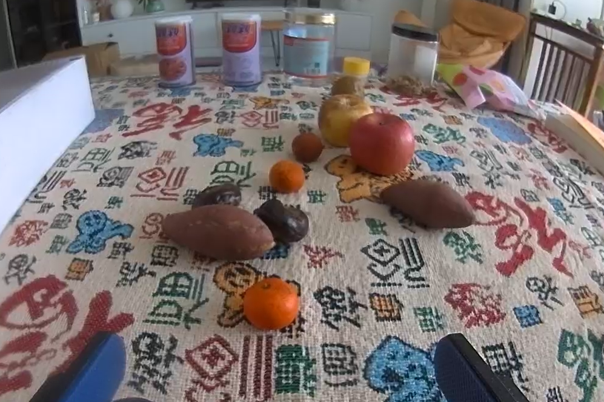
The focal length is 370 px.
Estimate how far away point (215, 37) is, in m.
2.64
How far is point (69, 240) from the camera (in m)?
0.29
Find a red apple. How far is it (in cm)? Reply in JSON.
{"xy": [381, 140], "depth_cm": 34.2}
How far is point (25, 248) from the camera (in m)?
0.28
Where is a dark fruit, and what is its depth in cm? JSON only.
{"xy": [287, 222], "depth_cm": 27.2}
